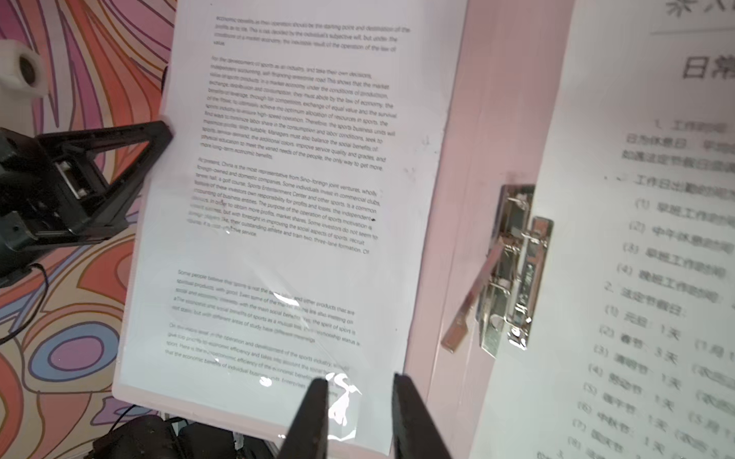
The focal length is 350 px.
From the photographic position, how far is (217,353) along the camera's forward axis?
254mm

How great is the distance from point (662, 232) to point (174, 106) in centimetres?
30.4

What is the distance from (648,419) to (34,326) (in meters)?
0.74

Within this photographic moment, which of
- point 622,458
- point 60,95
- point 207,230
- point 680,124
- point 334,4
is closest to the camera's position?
point 680,124

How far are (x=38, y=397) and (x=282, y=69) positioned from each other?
2.248ft

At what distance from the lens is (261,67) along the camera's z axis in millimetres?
236

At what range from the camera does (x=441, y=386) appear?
241mm

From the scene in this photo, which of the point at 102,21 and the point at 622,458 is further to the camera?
the point at 102,21

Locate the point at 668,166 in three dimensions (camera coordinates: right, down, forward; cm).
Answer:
(13.2, -2.6, 15.4)

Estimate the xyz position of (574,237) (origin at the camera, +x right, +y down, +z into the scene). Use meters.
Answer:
(0.105, 0.003, 0.181)

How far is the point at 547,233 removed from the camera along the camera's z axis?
0.621ft

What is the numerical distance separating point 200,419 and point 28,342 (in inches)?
19.30

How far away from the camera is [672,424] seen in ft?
0.53

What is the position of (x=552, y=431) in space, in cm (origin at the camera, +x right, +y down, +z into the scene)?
(9.8, 10.0, 19.7)

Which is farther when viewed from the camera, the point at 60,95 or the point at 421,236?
the point at 60,95

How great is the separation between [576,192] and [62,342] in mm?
746

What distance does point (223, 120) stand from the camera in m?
0.24

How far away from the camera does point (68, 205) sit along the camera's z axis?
22.2cm

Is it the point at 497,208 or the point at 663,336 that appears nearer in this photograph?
the point at 663,336

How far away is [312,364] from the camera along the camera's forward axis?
247mm

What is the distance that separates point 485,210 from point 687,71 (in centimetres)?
10.5

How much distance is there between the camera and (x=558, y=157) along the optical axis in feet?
0.60

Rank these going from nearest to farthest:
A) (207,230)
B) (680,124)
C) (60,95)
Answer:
1. (680,124)
2. (207,230)
3. (60,95)
